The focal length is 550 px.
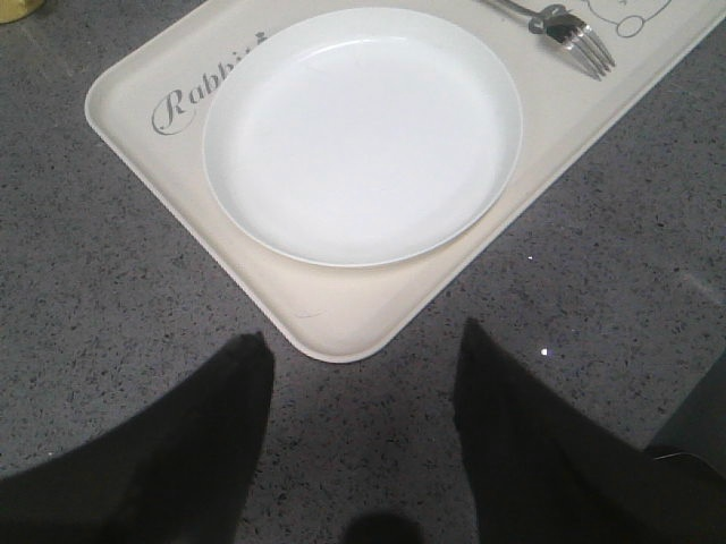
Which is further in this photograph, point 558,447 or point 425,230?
point 425,230

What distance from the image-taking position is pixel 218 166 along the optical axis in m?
0.33

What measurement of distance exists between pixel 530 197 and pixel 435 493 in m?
0.16

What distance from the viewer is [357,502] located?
251mm

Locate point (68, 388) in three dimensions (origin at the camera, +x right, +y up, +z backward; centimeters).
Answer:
(-15.3, -7.3, -29.1)

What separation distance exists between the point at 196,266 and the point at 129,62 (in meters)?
0.17

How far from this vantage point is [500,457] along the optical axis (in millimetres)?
96

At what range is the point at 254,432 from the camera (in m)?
0.11

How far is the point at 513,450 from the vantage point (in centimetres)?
9.1

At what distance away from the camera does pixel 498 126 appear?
326 mm

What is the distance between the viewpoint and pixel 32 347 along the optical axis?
0.30 metres

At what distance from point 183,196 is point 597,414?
25.3 cm

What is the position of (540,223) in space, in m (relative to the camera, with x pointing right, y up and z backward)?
(0.096, 0.013, -0.303)

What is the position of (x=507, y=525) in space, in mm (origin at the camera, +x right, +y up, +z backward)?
(24, -46, -93)

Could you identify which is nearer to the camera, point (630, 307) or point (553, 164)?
point (630, 307)

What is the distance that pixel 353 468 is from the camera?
0.845 ft

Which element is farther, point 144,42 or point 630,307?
point 144,42

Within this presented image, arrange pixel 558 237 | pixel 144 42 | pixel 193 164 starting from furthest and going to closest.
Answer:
pixel 144 42 → pixel 193 164 → pixel 558 237

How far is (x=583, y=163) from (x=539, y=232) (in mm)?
53

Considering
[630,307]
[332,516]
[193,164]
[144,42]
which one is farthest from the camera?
[144,42]

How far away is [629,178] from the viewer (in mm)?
310

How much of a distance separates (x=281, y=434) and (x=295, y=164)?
155mm
